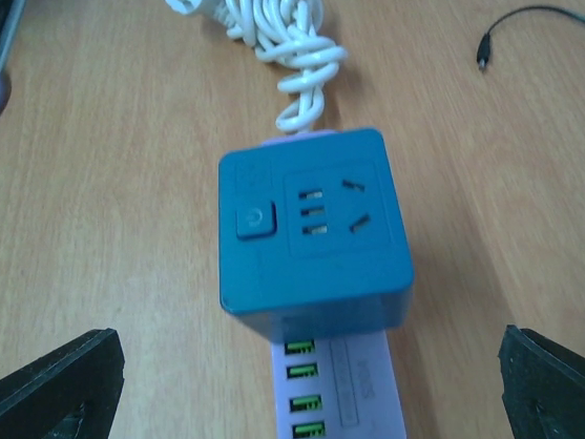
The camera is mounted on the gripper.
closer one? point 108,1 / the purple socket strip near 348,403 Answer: the purple socket strip near 348,403
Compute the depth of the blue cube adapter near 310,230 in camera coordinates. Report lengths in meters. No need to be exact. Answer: 0.13m
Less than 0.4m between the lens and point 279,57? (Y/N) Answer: Y
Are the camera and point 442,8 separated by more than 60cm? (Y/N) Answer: N
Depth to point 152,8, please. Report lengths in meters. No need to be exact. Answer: 0.35m
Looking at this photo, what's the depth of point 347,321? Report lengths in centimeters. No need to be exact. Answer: 15cm
